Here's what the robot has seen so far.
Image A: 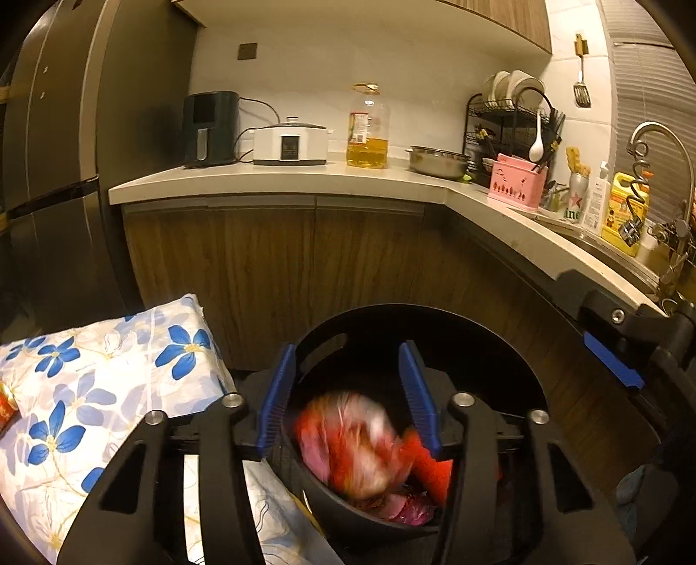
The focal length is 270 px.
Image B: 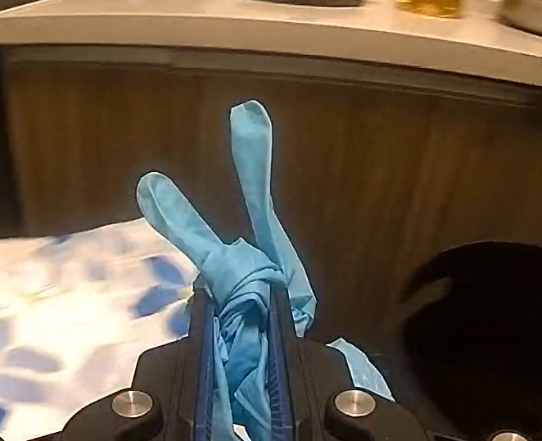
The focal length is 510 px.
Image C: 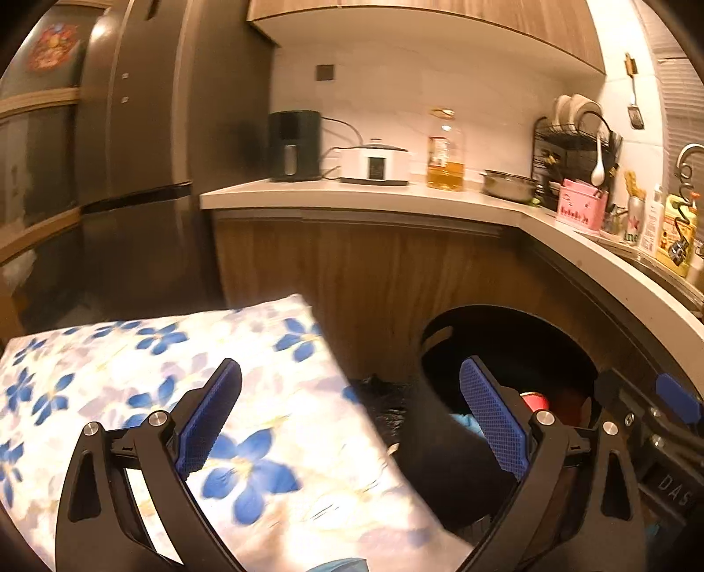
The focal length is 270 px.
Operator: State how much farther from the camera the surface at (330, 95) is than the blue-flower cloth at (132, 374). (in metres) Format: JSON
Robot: {"answer_m": 0.772}
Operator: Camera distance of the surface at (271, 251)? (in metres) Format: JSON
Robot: {"answer_m": 0.816}
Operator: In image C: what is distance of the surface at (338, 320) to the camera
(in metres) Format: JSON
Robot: {"answer_m": 0.893}
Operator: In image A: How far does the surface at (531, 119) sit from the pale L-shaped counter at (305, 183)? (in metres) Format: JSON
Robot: {"answer_m": 0.910}
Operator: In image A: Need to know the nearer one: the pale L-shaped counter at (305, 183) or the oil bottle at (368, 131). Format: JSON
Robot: {"answer": "pale L-shaped counter"}
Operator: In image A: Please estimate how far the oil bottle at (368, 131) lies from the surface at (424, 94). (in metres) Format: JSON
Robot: {"answer_m": 0.432}
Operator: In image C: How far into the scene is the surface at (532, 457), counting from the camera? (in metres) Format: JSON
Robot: {"answer_m": 0.051}
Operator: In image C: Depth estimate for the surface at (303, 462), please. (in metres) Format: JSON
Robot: {"answer_m": 0.208}
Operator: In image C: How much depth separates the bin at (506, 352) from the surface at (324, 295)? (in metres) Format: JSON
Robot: {"answer_m": 0.524}
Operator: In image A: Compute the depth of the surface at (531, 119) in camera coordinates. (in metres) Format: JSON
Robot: {"answer_m": 0.706}
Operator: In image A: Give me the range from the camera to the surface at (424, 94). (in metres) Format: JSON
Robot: {"answer_m": 0.963}
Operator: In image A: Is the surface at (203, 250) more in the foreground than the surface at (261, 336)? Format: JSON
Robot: {"answer": true}
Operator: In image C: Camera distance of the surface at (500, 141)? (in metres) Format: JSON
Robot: {"answer_m": 1.013}
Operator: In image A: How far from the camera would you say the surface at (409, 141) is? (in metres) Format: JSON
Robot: {"answer_m": 1.072}
